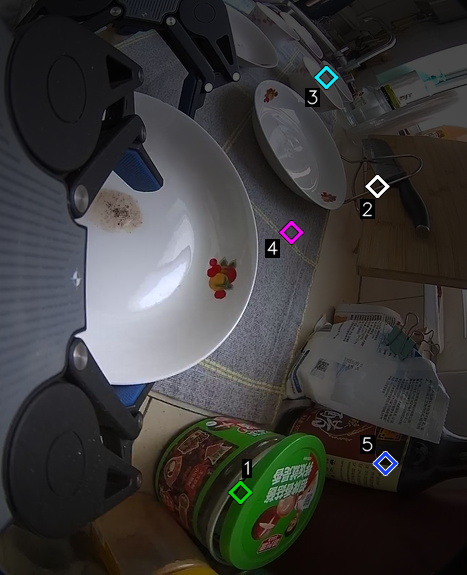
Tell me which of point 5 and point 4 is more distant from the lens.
Point 4 is further away.

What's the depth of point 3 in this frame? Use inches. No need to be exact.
Looks like 14 in.

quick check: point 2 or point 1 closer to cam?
Point 1 is closest.

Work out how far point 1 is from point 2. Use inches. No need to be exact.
Straight line: 15 in.

